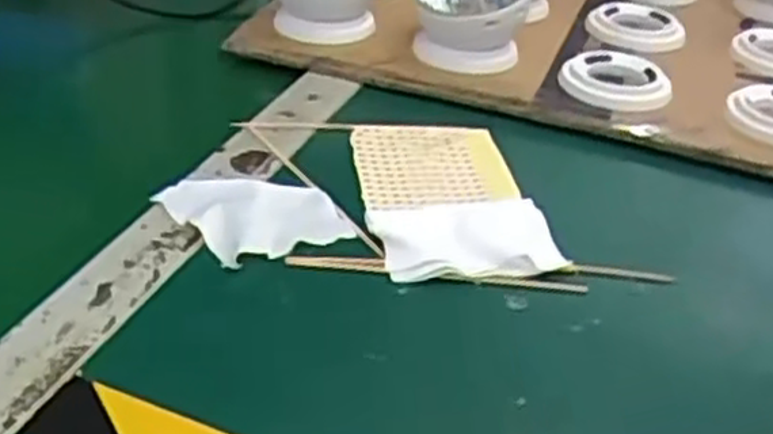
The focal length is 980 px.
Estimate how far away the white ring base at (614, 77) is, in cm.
64.8
